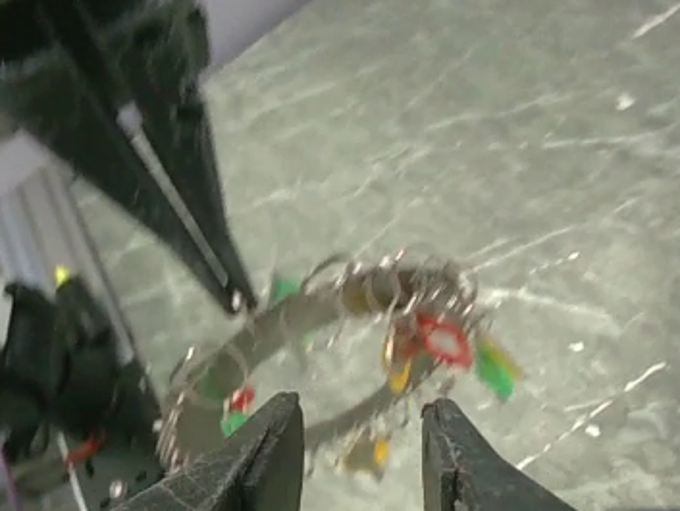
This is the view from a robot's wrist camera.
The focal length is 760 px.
The nearer to the camera, of the surface at [222, 37] and the surface at [673, 438], is the surface at [673, 438].
The distance between the lens and the surface at [70, 272] is 28.5 inches.
Going straight from the surface at [388, 226] to the surface at [222, 37] covers 12.8 inches.
